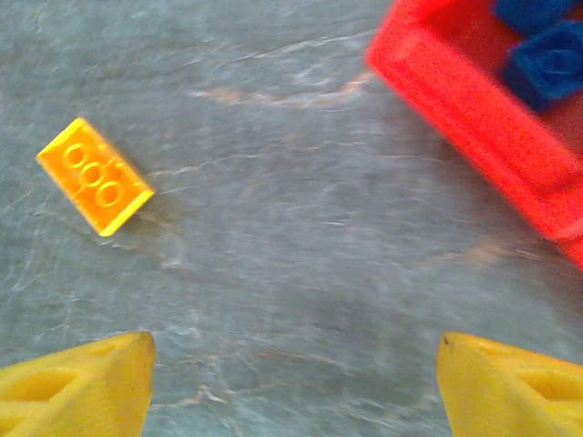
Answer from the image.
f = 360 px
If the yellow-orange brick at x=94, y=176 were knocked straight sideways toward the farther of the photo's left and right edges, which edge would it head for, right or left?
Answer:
right
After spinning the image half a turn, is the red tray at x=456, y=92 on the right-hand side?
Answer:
no
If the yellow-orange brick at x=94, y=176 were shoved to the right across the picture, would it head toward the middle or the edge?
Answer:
the middle
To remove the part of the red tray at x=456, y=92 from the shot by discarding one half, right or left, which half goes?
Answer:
right
